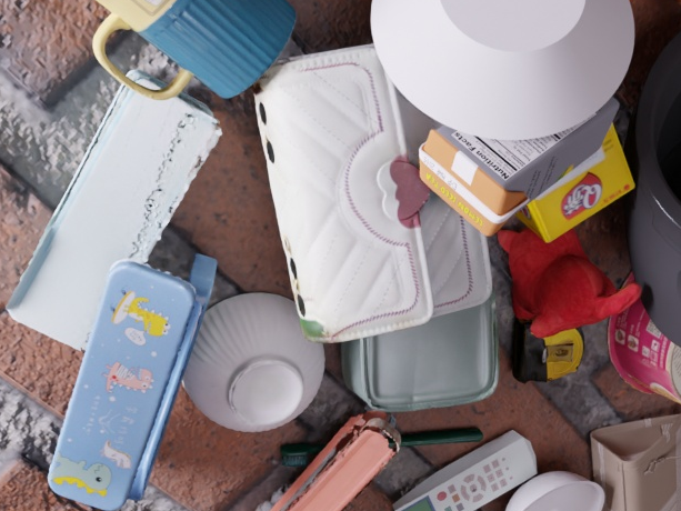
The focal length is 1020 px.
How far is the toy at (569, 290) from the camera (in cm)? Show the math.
Edges: (511, 288), (641, 288)
Actual size across the line of sight ≈ 10.6 cm
Apparent size = 641 − 511 = 130 px
Depth = focal length × actual size ÷ apparent size = 1020 × 10.6 ÷ 130 = 83.2 cm
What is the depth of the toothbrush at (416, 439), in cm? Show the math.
Edges: (279, 457), (483, 438)
Actual size across the line of sight ≈ 18.3 cm
Apparent size = √((483 − 279)² + (457 − 438)²) = 205 px
Depth = focal length × actual size ÷ apparent size = 1020 × 18.3 ÷ 205 = 91.1 cm
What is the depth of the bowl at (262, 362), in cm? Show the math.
Edges: (184, 372), (324, 371)
Actual size across the line of sight ≈ 11.1 cm
Apparent size = √((324 − 184)² + (372 − 371)²) = 140 px
Depth = focal length × actual size ÷ apparent size = 1020 × 11.1 ÷ 140 = 80.9 cm
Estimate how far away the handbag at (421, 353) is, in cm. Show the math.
Edges: (344, 382), (497, 335)
Actual size across the line of sight ≈ 13.2 cm
Apparent size = √((497 − 344)² + (382 − 335)²) = 160 px
Depth = focal length × actual size ÷ apparent size = 1020 × 13.2 ÷ 160 = 84.2 cm
